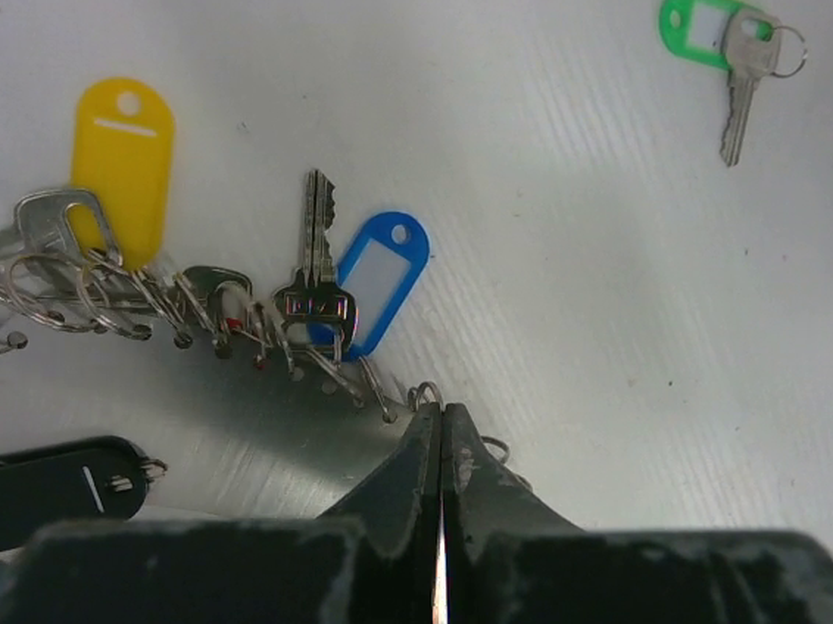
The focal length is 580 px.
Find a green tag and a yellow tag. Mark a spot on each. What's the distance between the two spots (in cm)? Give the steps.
Green tag: at (695, 16), depth ≈ 19.5 cm
Yellow tag: at (122, 156), depth ≈ 14.5 cm
Difference across the image ≈ 18.0 cm
Depth difference = 19.5 − 14.5 = 5.0 cm
Total distance = √(difference across the image² + depth difference²) = √(18.0² + 5.0²) = 18.7 cm
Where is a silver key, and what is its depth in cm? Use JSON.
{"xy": [751, 55], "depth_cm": 20.3}
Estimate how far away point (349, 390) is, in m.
0.175
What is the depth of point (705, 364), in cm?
22.2
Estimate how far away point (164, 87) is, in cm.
14.6
